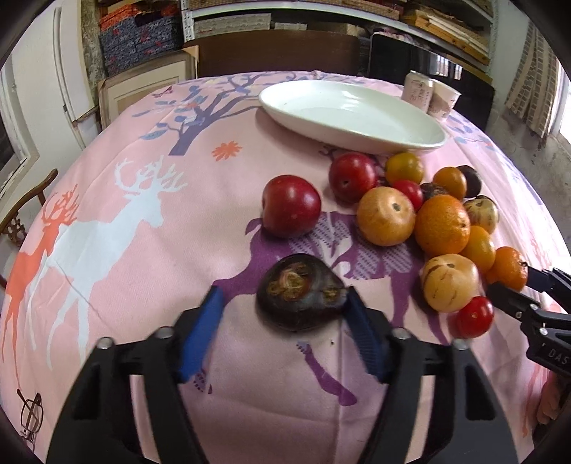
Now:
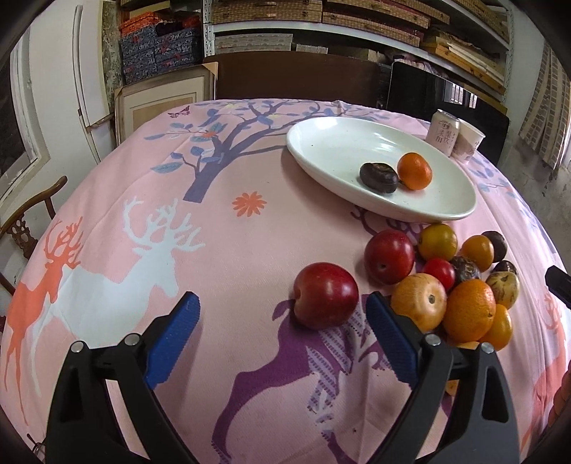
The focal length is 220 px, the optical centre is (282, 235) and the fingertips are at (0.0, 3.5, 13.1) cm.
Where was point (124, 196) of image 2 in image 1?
[115, 160]
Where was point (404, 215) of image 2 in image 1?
[370, 145]
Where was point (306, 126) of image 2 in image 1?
[278, 87]
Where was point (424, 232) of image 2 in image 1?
[389, 160]
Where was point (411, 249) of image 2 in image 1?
[372, 167]
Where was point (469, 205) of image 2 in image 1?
[438, 140]
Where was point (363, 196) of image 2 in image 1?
[328, 130]
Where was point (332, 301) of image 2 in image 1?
[295, 206]
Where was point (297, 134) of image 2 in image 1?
[269, 93]
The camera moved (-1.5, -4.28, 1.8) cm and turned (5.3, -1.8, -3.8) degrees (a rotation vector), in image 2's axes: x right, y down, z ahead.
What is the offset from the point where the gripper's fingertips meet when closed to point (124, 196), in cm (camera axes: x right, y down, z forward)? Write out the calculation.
Same point in image 1: (115, 160)
Lens distortion: too large to triangulate
Estimated depth ≈ 20.1 cm
Right of the camera ≈ -18.0 cm
Down from the camera ≈ -4.4 cm
From the fingertips = (right, down, depth) − fingertips = (-18.0, -4.4, 20.1) − (0.0, 3.5, 13.1) = (-18.0, -7.9, 7.0) cm
Would closing now pinch that exact spot? no
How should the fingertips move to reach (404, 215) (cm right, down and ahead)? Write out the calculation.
Same point in image 1: (370, 145)
Lens distortion: too large to triangulate
Estimated depth ≈ 16.0 cm
Right of the camera ≈ 10.0 cm
Down from the camera ≈ -1.7 cm
From the fingertips = (right, down, depth) − fingertips = (10.0, -1.7, 16.0) − (0.0, 3.5, 13.1) = (10.0, -5.2, 2.9) cm
Would closing now pinch that exact spot? no
